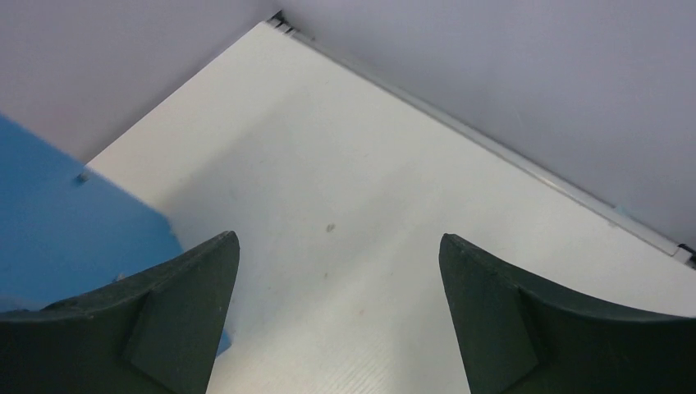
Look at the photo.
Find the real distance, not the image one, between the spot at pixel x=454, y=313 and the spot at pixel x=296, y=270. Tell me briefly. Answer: Around 0.268 m.
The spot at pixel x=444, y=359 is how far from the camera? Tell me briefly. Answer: It's about 0.306 m away.
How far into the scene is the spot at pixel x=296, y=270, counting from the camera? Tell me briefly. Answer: 0.379 m, roughly.
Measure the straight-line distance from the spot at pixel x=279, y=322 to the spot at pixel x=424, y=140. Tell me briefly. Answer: ~0.256 m
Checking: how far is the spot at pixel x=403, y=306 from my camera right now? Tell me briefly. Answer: Roughly 0.336 m from the viewpoint.
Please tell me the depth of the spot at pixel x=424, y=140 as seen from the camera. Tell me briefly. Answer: It's roughly 0.417 m from the lens.
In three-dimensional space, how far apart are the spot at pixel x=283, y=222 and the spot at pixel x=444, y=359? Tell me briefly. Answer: 0.218 m or so.
